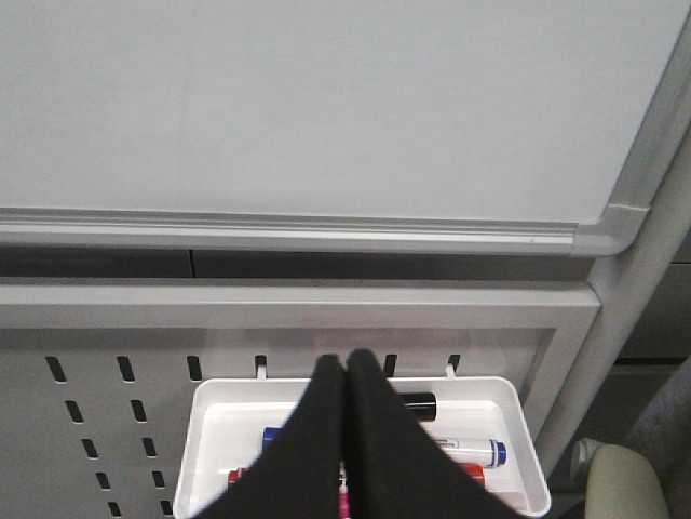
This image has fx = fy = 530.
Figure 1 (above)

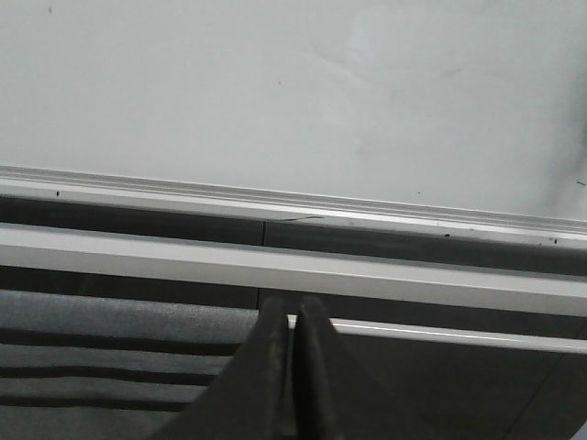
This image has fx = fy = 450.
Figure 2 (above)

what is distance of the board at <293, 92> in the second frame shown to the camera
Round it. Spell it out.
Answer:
twenty-two centimetres
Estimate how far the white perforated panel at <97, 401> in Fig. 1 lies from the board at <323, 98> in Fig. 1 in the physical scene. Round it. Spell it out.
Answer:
twenty-five centimetres
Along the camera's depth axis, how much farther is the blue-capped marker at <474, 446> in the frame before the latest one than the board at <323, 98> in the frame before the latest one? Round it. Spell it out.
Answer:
nine centimetres
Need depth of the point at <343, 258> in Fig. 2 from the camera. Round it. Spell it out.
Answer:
twenty-nine centimetres
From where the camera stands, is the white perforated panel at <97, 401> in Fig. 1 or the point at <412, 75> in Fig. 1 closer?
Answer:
the point at <412, 75> in Fig. 1
